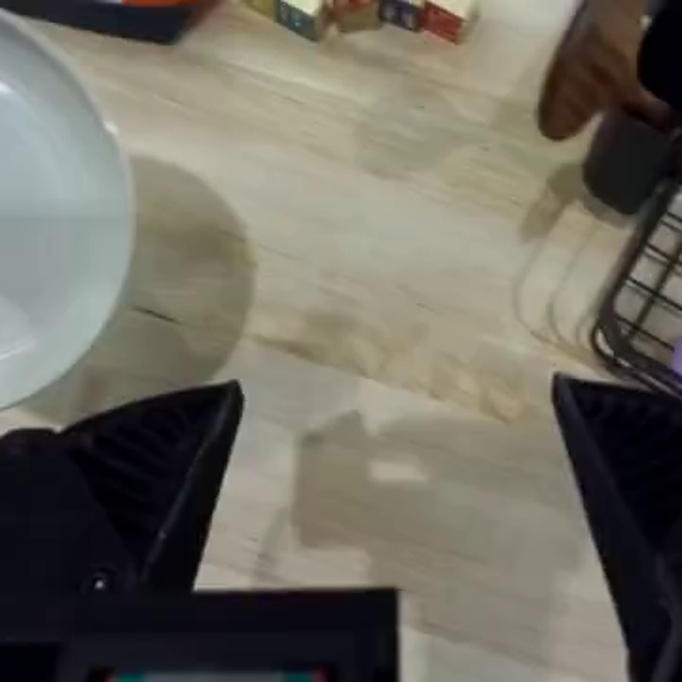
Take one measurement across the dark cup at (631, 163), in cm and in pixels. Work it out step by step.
Real size ≈ 4.6 cm
Endpoints: (591, 143), (664, 179)
Apparent size = sqrt((664 - 591)^2 + (179 - 143)^2) = 81 px
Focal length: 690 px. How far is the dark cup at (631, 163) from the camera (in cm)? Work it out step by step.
Depth = focal length * real size / apparent size = 690 * 4.6 / 81 = 39.2 cm
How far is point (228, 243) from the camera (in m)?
0.457
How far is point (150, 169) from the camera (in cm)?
46.3
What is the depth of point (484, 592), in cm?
42.6
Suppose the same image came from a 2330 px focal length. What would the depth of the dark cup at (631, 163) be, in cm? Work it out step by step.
Depth = focal length * real size / apparent size = 2330 * 4.6 / 81 = 132.3 cm
